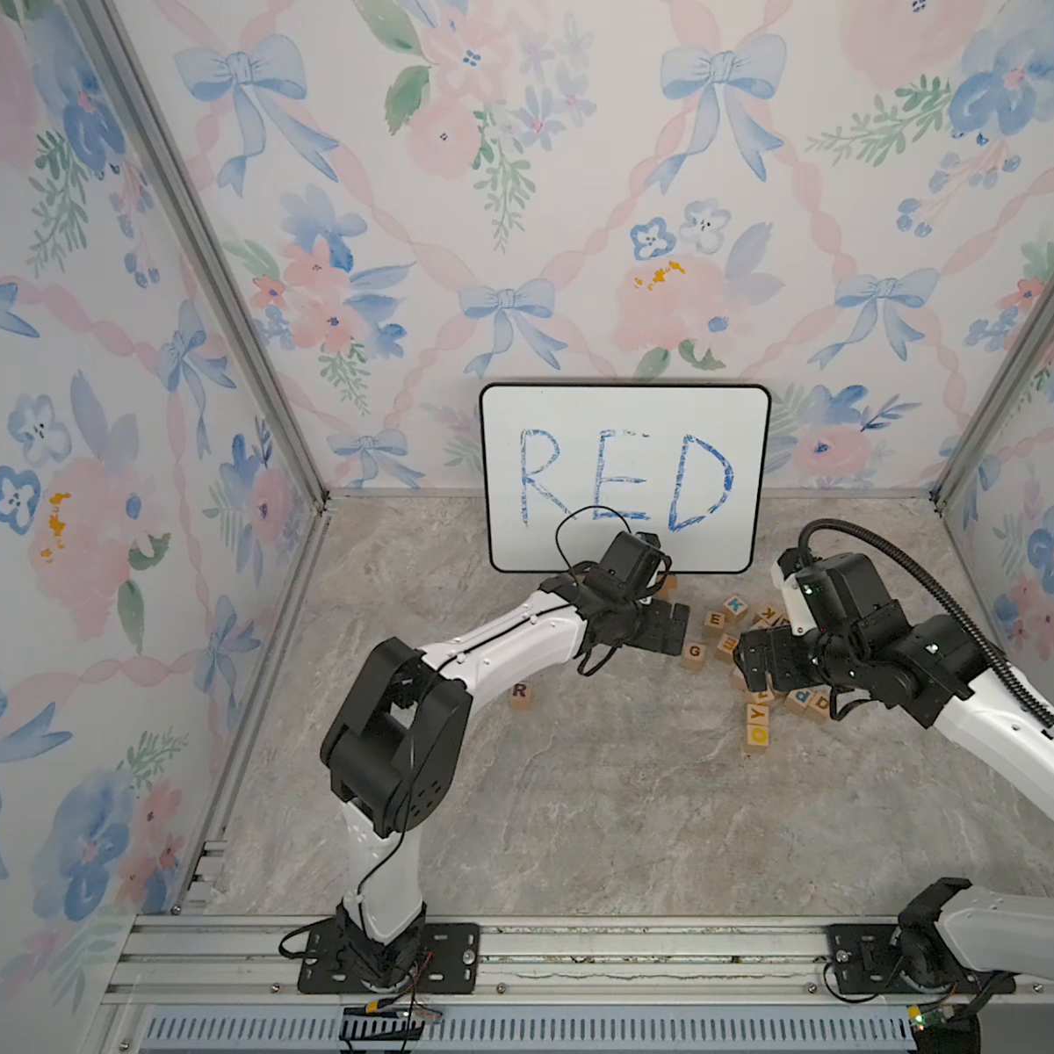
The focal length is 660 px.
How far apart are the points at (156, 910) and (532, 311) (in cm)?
95.6
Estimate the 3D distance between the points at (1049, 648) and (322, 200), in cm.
122.2
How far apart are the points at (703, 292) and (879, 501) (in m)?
0.535
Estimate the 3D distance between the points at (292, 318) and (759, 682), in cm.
86.2
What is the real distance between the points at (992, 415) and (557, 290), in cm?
74.8
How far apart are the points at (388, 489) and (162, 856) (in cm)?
68.8
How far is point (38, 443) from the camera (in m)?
0.625
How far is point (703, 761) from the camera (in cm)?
91.5
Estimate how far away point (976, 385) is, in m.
1.091
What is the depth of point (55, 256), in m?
0.656
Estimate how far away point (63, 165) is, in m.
0.669
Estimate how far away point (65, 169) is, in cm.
67.3
